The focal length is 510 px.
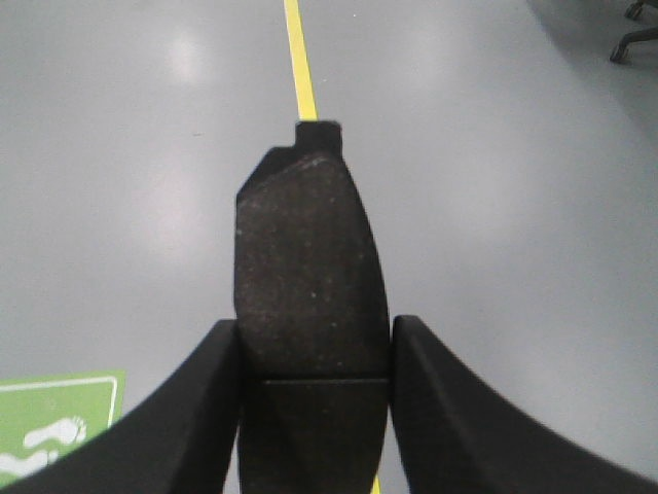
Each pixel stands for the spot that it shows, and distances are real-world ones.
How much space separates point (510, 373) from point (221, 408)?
4.000 feet

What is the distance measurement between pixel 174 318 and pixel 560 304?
940 millimetres

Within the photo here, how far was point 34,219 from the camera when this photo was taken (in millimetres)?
1284

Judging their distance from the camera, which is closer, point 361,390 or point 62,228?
point 361,390

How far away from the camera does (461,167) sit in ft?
4.95

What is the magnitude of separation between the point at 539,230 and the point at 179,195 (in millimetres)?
991

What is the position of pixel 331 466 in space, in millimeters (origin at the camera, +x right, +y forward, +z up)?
(4, 113, -54)

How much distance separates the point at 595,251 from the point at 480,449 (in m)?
1.51

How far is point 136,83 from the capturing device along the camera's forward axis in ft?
5.23

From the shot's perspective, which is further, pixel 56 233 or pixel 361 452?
pixel 56 233

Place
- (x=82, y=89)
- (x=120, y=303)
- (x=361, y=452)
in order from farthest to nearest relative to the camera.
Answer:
1. (x=82, y=89)
2. (x=120, y=303)
3. (x=361, y=452)

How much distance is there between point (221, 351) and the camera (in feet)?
0.33

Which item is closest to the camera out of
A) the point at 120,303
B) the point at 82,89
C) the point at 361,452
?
the point at 361,452

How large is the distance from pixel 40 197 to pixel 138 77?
0.51 m

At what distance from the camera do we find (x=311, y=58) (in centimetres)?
196.7

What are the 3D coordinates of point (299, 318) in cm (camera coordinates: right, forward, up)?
(-0.3, 11.3, -2.1)

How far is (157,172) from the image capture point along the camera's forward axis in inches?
55.39

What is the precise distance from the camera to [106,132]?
149.4cm

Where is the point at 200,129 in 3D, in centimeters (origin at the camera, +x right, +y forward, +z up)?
(-34.3, 152.9, 29.1)

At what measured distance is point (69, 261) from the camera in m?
1.22

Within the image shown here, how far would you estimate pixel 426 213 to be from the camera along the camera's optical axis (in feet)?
4.69

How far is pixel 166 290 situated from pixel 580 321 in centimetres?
99.9

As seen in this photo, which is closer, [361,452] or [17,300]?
[361,452]
